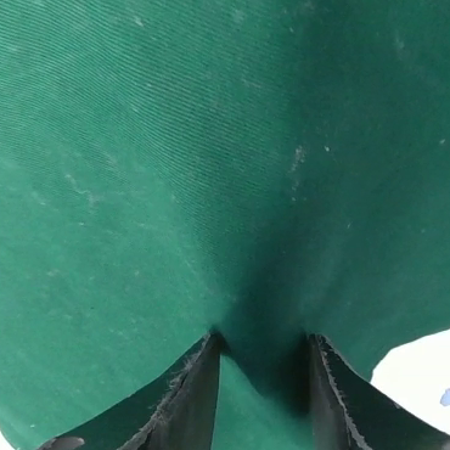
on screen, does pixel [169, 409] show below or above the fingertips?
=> below
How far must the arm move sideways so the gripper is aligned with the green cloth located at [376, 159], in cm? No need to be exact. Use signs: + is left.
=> -3
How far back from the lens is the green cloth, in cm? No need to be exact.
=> 13
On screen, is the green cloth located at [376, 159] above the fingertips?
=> yes
